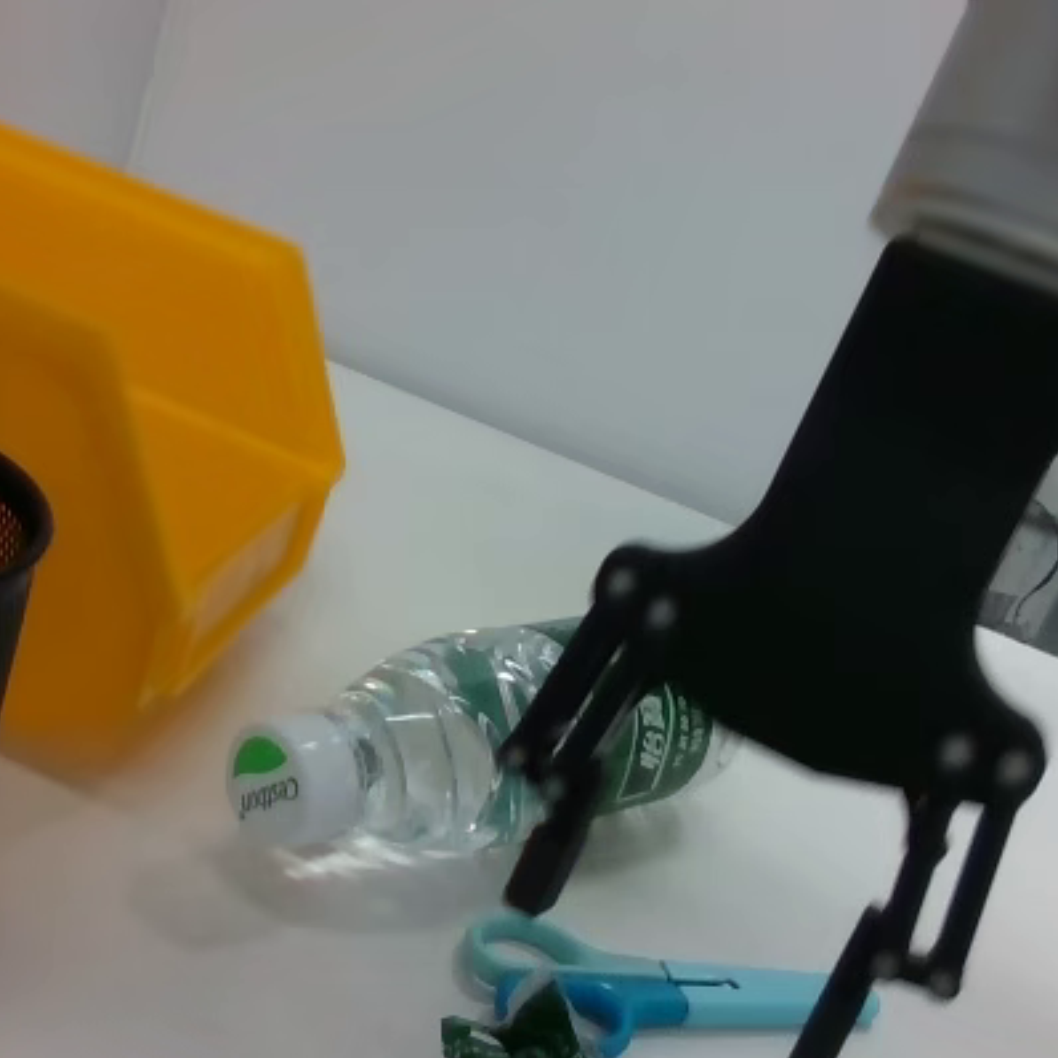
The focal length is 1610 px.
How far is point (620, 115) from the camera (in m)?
0.746
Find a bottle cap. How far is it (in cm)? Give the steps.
Location: (293, 777)
Endpoints: (229, 781), (362, 781)
Span in the image = 362 − 229 = 133 px
Real span ≈ 3.2 cm
Depth = focal length × real span / span in the image = 1610 × 3.2 / 133 = 38.7 cm
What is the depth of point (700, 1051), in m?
0.405
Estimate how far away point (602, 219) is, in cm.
76.5
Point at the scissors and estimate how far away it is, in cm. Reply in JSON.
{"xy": [626, 990], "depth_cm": 39.7}
